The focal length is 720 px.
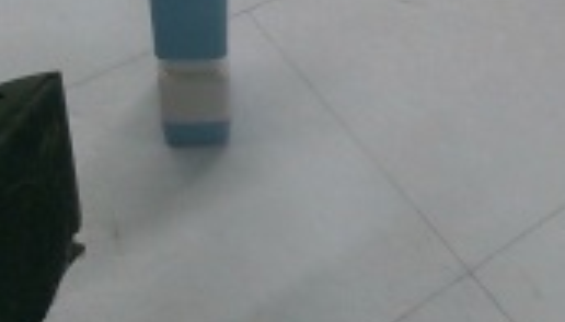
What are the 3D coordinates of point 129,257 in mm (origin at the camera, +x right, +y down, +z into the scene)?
(-32, 20, 150)

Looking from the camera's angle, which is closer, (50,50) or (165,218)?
(165,218)

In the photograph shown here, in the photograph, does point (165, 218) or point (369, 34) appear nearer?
point (165, 218)

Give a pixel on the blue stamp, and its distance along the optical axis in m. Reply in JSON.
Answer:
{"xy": [185, 4], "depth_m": 0.132}

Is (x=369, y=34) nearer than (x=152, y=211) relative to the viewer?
No

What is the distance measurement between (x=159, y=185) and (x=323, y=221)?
3.8 centimetres

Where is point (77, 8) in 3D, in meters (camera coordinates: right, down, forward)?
(-0.053, -0.040, 0.188)

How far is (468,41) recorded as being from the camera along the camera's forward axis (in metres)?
0.192

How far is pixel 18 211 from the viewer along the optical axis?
87 millimetres

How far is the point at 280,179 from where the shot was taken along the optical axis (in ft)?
0.538

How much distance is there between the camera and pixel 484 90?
0.183 m

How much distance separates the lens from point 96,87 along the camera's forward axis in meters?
0.175

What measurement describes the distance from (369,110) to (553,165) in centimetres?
4.7

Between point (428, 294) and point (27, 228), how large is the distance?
9.0 cm

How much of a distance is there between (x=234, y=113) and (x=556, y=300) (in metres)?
0.085

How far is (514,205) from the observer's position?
16.5 cm

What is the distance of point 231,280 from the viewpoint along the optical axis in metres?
0.149

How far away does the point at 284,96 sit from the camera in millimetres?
177
